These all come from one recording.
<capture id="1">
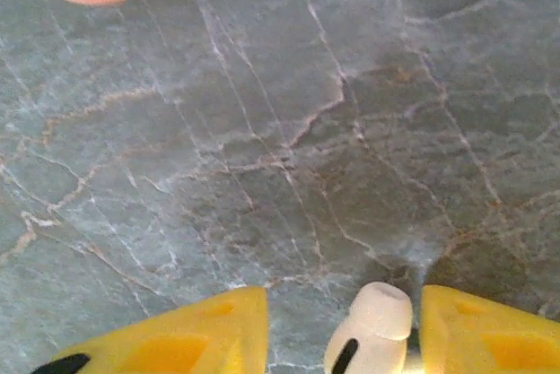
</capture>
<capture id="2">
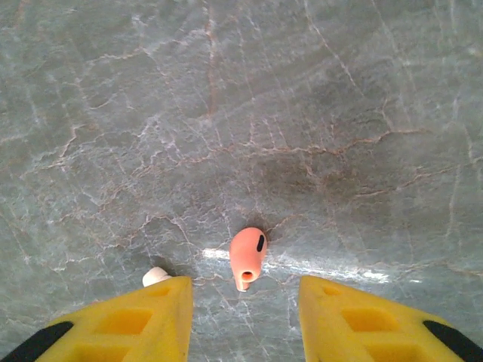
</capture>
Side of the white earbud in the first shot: right.
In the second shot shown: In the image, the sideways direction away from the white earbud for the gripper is right.
